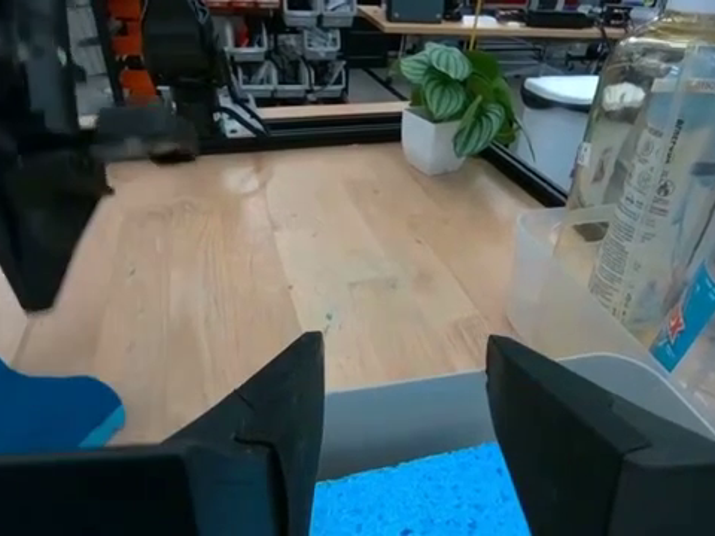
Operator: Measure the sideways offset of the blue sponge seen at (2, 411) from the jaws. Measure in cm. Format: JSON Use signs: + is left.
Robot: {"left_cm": 22.0}
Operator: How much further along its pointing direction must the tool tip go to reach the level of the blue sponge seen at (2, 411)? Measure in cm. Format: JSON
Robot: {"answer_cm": 13.4}
